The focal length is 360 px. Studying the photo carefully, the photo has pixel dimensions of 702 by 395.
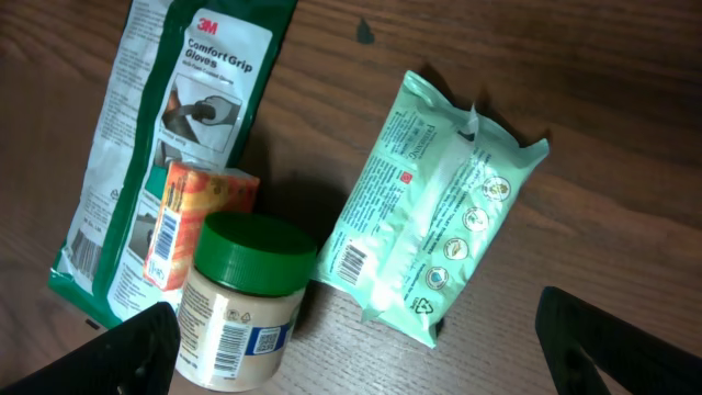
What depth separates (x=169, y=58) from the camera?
24.4cm

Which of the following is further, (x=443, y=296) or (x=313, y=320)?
(x=313, y=320)

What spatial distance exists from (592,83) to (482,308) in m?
0.129

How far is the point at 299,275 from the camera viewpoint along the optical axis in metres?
0.191

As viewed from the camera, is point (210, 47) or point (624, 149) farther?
point (210, 47)

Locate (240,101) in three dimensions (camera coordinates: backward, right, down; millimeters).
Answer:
(-235, -71, -63)

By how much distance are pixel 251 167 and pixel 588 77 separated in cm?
20.1

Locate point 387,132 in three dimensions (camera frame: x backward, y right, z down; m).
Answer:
(-0.189, 0.021, -0.034)

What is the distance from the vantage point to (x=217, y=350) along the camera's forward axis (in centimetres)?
17.9

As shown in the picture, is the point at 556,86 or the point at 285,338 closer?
the point at 556,86

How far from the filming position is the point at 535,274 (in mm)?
186

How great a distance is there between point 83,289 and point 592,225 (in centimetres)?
36.1

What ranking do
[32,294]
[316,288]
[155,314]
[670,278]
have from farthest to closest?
[32,294]
[316,288]
[670,278]
[155,314]

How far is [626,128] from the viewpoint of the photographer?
17.0cm

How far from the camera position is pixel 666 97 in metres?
0.164

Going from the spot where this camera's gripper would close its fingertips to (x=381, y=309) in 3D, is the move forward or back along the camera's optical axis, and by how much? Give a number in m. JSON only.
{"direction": "forward", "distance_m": 0.101}

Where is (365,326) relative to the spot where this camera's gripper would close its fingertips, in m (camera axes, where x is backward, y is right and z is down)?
(-0.126, 0.011, 0.046)

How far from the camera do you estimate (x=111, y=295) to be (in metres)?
0.271

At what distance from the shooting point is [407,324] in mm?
193

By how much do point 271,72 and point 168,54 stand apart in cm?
7.6

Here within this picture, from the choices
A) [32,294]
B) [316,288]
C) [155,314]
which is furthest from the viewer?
[32,294]

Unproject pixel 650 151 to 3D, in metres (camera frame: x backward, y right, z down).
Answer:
(-0.167, 0.144, -0.021)

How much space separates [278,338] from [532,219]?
14.9cm

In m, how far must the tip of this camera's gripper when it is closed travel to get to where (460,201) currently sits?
0.107

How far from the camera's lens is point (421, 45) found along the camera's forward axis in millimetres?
201

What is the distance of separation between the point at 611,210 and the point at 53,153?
1.369ft

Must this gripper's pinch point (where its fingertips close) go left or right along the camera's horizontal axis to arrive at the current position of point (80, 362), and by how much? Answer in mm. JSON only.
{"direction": "left", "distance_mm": 49}
